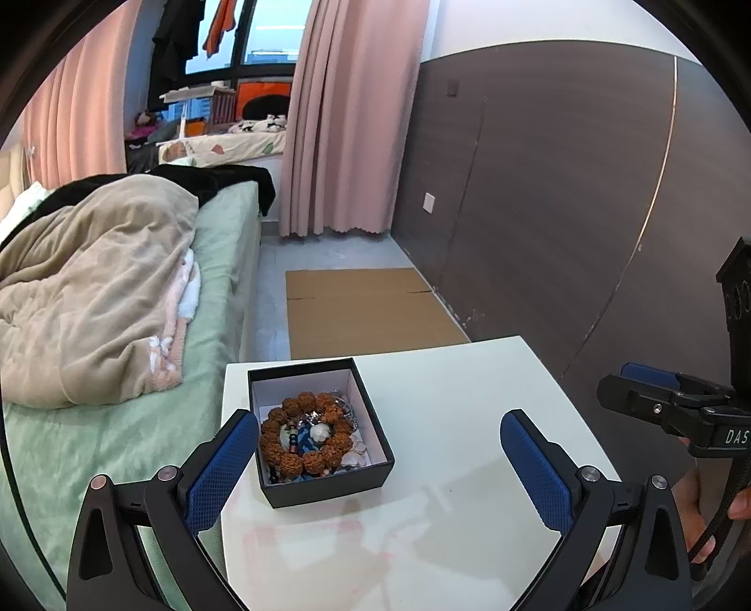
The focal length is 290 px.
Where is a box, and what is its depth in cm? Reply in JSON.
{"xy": [272, 385], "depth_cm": 26.5}
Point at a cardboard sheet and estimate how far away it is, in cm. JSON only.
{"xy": [340, 312], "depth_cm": 115.2}
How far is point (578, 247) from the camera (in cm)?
61.1
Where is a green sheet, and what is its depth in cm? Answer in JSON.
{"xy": [147, 438], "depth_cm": 21.8}
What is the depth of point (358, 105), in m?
1.182
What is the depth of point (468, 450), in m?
0.279
